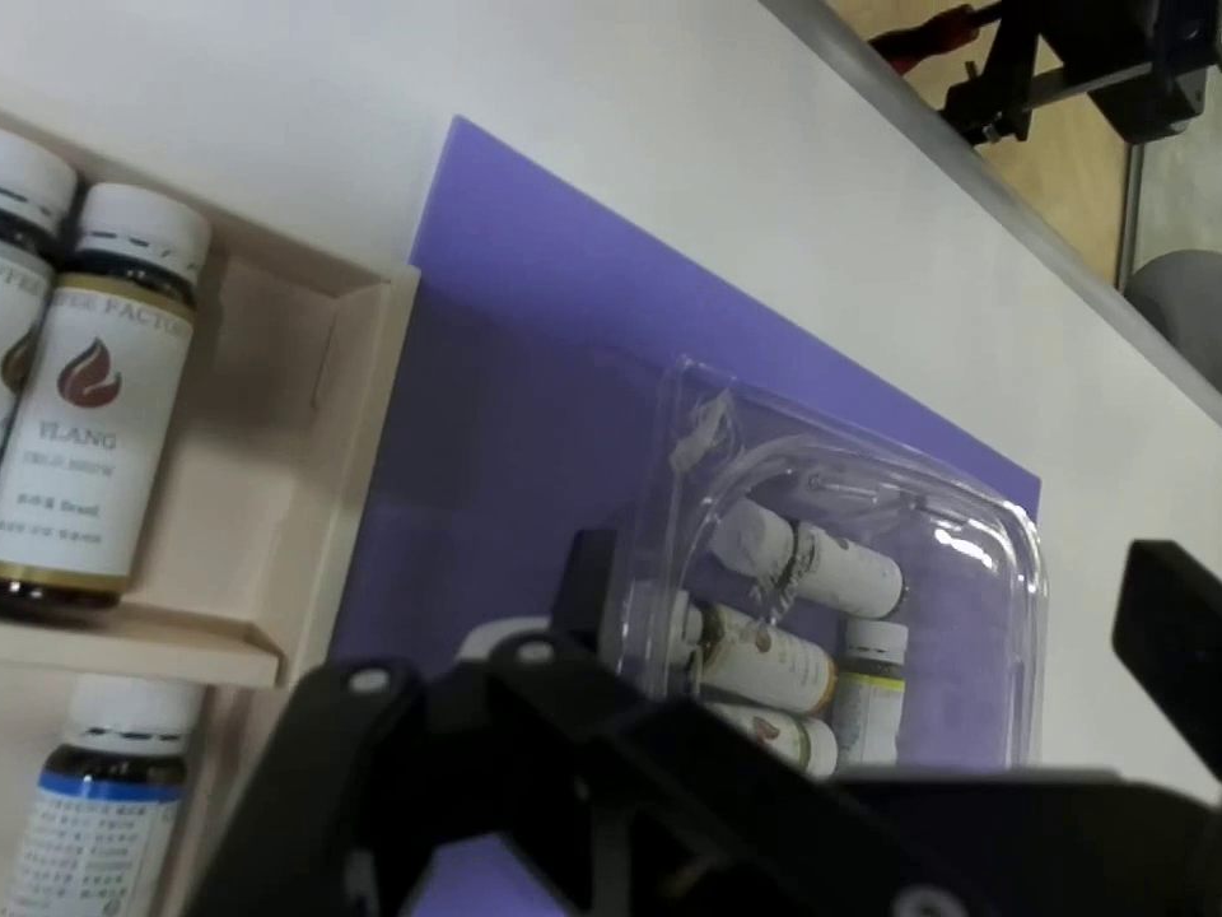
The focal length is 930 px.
Need to know how long the Ylang bottle is before moving on. [cm]
Answer: Approximately 7.7 cm.
Where along the depth axis is the Ylang bottle, counting from the camera (cm)?
Answer: Approximately 16.7 cm.
